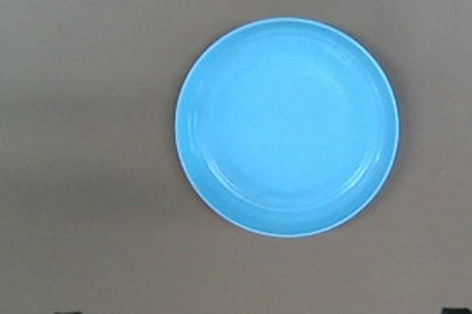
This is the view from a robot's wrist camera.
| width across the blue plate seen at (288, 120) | 20 centimetres |
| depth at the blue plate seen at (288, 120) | 55 centimetres |
